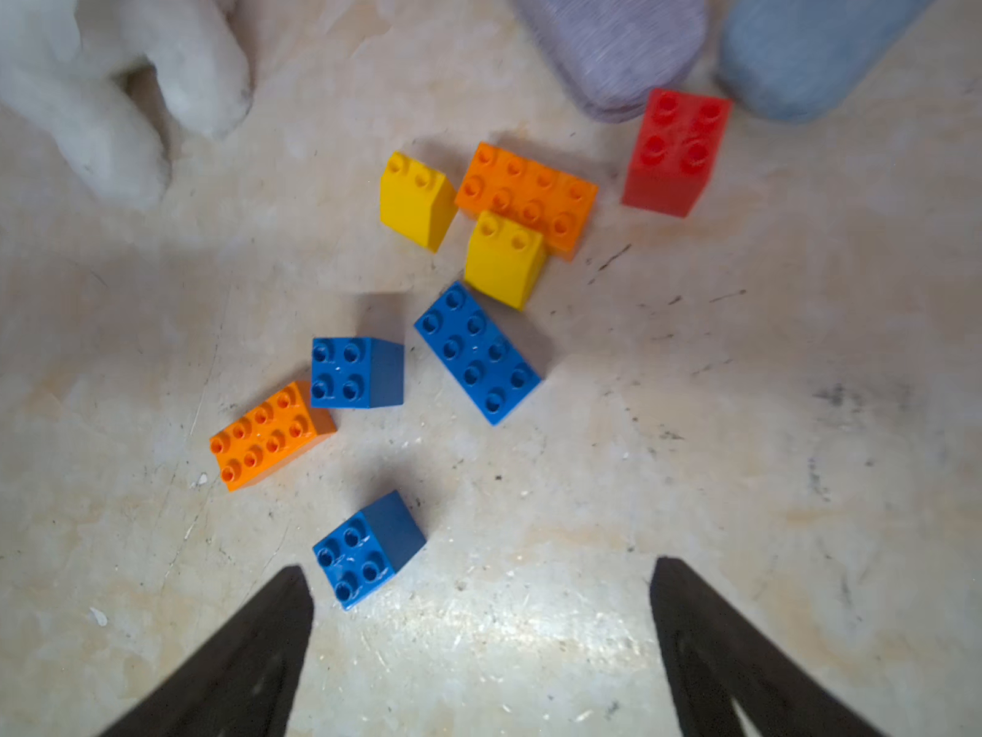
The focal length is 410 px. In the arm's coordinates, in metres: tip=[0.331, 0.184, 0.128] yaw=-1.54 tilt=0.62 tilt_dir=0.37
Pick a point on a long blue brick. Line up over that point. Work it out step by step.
Long blue brick: pixel (463, 336)
Where the gripper would land: (533, 497)
Error right in the image ≈ -0.032 m
Error up in the image ≈ 0.075 m
Image right, in the arm's axes = (cos(yaw), sin(yaw)) = (cos(-1.54), sin(-1.54)) = (0.031, -1.000)
Image up, in the arm's axes = (-sin(yaw), cos(yaw)) = (1.000, 0.031)
Move = error right × image right + error up × image up = -0.032 × (0.031, -1.000) + 0.075 × (1.000, 0.031) = (0.074, 0.034) m
Goal = tip + move = (0.331, 0.184) + (0.074, 0.034) = (0.405, 0.218) m
Length of the move = √(0.074² + 0.034²) = 0.081 m
Lined up before the move (within 0.02 m)? 0.081 ≥ 0.02, so no
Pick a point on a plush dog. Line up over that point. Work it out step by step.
Plush dog: pixel (50, 52)
Where the gripper would land: (533, 497)
Error right in the image ≈ -0.223 m
Error up in the image ≈ 0.201 m
Image right, in the arm's axes = (cos(yaw), sin(yaw)) = (cos(-1.54), sin(-1.54)) = (0.031, -1.000)
Image up, in the arm's axes = (-sin(yaw), cos(yaw)) = (1.000, 0.031)
Move = error right × image right + error up × image up = -0.223 × (0.031, -1.000) + 0.201 × (1.000, 0.031) = (0.194, 0.229) m
Goal = tip + move = (0.331, 0.184) + (0.194, 0.229) = (0.525, 0.413) m
Length of the move = √(0.194² + 0.229²) = 0.300 m
Lined up before the move (within 0.02 m)? 0.300 ≥ 0.02, so no
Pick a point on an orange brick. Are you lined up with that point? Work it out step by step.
Orange brick: pixel (283, 428)
Where the gripper would land: (533, 497)
Error right in the image ≈ -0.134 m
Error up in the image ≈ 0.031 m
Image right, in the arm's axes = (cos(yaw), sin(yaw)) = (cos(-1.54), sin(-1.54)) = (0.031, -1.000)
Image up, in the arm's axes = (-sin(yaw), cos(yaw)) = (1.000, 0.031)
Move = error right × image right + error up × image up = -0.134 × (0.031, -1.000) + 0.031 × (1.000, 0.031) = (0.027, 0.135) m
Goal = tip + move = (0.331, 0.184) + (0.027, 0.135) = (0.358, 0.319) m
Length of the move = √(0.027² + 0.135²) = 0.138 m
Lined up (within 0.02 m)? 0.138 ≥ 0.02, so no
